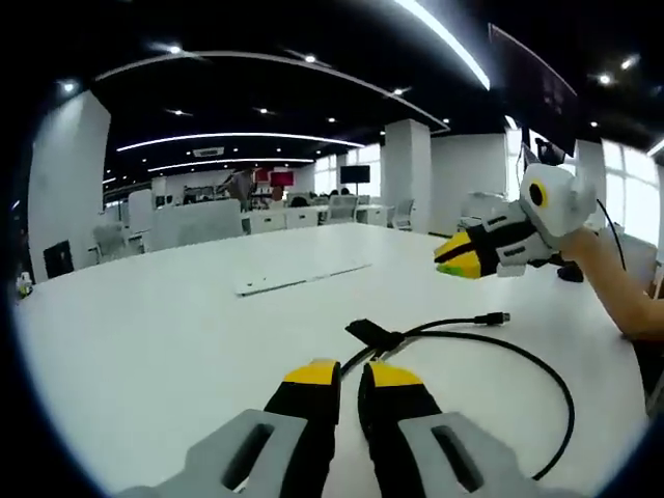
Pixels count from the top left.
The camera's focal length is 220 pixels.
how far is point (247, 148) from point (487, 219) in real life
1. 3.2 metres
2. 6.8 metres
3. 0.7 metres
4. 1.5 metres
2.

how far is point (392, 210) from point (335, 273) in real life
1. 1.5 metres
2. 6.7 metres
3. 14.1 metres
4. 3.2 metres
4.

how far is point (196, 251) from point (449, 197) in real life
1. 2.9 metres
2. 4.9 metres
2.

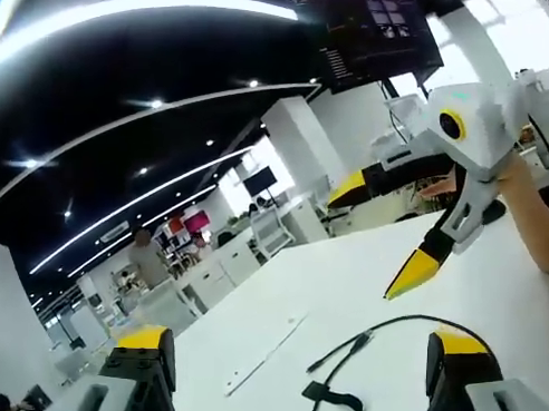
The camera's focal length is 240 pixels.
how far is point (212, 110) from point (170, 252) in real life
1. 3.2 metres
2. 1.6 metres
1.

how far is point (194, 303) from point (286, 394) in real life
1. 2.1 metres
2. 9.4 metres
3. 3.5 metres
4. 5.7 metres
1.

how far is point (111, 338) from point (250, 238) in real life
1. 2.0 metres
2. 0.7 metres
3. 3.4 metres
4. 1.2 metres
1.

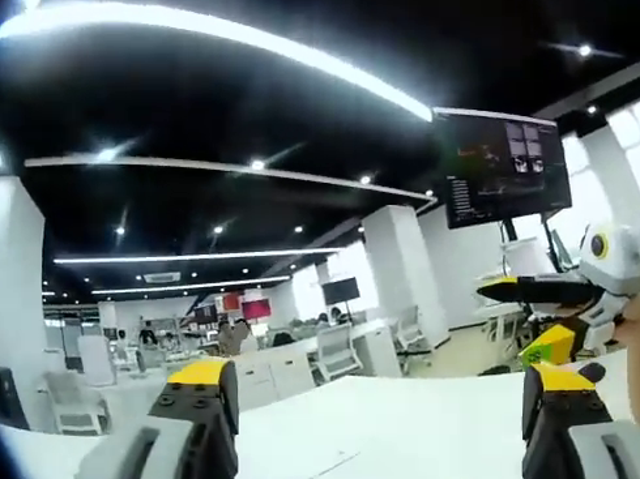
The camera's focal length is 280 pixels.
how far is point (456, 56) from point (393, 366) in real life
1. 1.5 metres
2. 3.4 metres
2.

how far is point (268, 93) from point (466, 360) in real life
1. 3.5 metres
2. 1.9 metres
1.

how far is point (332, 445) from point (294, 183) in real life
1. 1.5 metres
2. 3.5 metres
3. 5.5 metres
4. 2.3 metres
2.

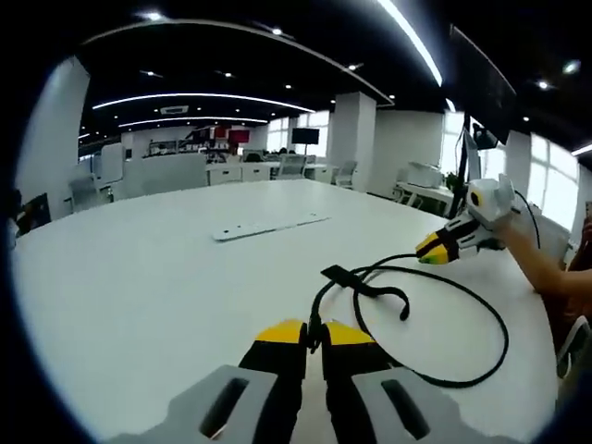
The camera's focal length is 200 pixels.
how far is point (389, 109) from point (266, 115) in real life
1. 2.0 metres
2. 3.9 metres
3. 2.8 metres
2.

how far is point (416, 282) from point (176, 174) in real life
1. 0.5 metres
2. 1.0 metres
2.

how far is point (329, 253) from point (224, 309) in real life
1. 0.1 metres
2. 0.2 metres
2.

